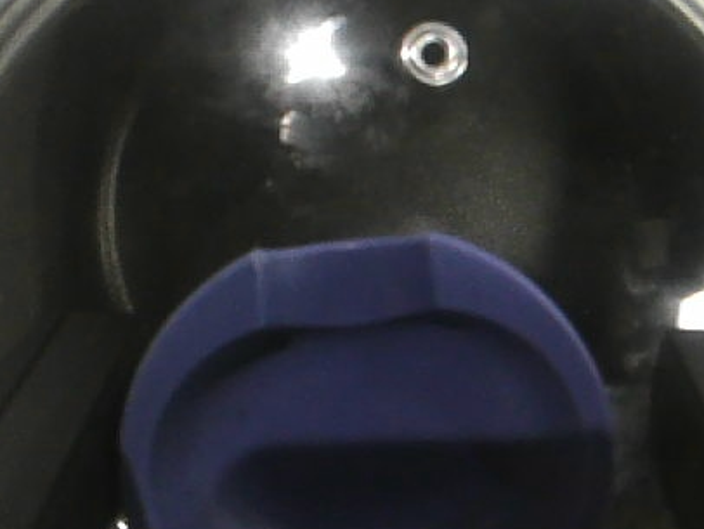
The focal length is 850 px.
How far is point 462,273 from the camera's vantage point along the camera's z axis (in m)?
0.102

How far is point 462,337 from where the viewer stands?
0.348ft

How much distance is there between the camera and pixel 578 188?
229 millimetres

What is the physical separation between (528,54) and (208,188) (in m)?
0.094

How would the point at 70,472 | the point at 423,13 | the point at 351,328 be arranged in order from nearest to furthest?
the point at 70,472
the point at 351,328
the point at 423,13

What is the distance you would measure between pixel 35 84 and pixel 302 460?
0.319ft

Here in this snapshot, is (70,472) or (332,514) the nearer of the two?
(70,472)

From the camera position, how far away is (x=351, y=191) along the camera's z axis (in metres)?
0.235

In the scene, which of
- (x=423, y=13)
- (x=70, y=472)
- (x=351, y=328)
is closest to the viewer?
(x=70, y=472)

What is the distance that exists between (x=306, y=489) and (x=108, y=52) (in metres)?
0.120

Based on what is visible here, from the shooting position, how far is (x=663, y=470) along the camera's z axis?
101 millimetres

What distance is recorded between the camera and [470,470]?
0.109 meters

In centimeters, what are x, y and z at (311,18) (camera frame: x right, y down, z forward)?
(-1.1, -6.5, 22.1)

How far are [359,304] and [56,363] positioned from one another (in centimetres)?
3.4

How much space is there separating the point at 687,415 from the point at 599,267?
140 millimetres

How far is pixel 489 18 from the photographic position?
217 mm

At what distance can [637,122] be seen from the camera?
0.670ft

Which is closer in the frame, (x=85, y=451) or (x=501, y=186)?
(x=85, y=451)

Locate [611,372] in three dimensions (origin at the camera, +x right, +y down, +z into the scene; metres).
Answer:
(0.069, 0.028, 0.226)

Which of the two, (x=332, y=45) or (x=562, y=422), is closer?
(x=562, y=422)

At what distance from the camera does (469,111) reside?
0.227 meters

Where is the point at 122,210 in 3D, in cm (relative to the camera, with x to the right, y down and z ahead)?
(-6.3, -1.5, 23.8)
